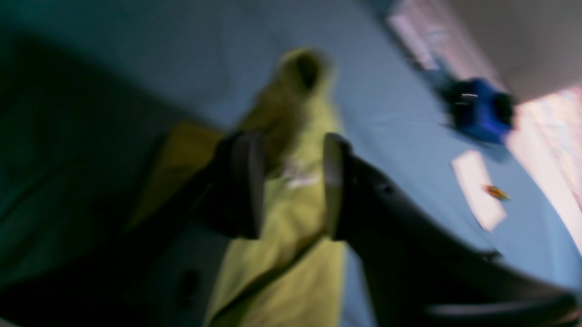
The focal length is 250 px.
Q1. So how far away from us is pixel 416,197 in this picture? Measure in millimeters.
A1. 384 mm

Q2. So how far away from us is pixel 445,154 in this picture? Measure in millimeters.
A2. 434 mm

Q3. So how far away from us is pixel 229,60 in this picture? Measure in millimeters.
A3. 276 mm

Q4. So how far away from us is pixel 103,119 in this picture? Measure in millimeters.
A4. 214 mm

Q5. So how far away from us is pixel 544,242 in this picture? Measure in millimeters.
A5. 550 mm

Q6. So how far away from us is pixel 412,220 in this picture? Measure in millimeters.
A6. 63 mm

